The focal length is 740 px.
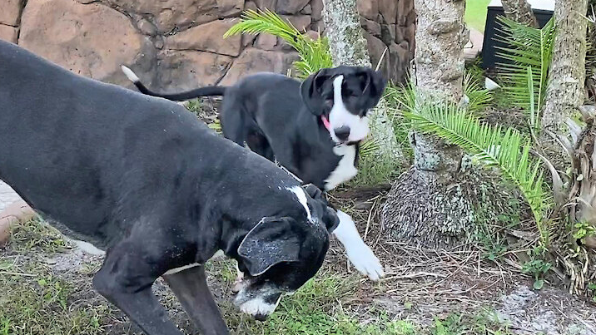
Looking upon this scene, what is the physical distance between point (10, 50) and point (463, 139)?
2.12m

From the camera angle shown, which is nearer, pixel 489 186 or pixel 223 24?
pixel 489 186

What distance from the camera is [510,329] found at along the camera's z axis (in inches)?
132

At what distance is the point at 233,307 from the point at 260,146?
1244mm

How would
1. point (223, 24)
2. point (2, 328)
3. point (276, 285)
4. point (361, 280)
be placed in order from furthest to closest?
1. point (223, 24)
2. point (361, 280)
3. point (2, 328)
4. point (276, 285)

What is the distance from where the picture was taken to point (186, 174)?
2.51 m

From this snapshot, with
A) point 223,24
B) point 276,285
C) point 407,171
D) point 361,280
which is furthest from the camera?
point 223,24

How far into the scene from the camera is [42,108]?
2571 millimetres

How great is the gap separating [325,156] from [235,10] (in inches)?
118

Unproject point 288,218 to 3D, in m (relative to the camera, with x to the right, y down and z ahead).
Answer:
(-0.03, 0.16, 2.36)

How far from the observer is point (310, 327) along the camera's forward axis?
320 cm

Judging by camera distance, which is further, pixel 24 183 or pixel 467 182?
pixel 467 182

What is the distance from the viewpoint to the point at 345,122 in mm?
3734

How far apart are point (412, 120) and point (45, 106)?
6.35ft

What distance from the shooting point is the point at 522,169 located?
3613 mm

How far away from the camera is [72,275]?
3.54m

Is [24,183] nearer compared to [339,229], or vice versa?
[24,183]

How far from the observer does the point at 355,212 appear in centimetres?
442

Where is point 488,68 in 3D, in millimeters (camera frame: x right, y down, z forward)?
(2157, -1121, 8584)

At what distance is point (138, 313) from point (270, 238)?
571mm

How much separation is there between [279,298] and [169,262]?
41 centimetres

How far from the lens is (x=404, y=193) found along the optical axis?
425cm

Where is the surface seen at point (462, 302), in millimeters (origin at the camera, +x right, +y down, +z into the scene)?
(786, 648, 3554)
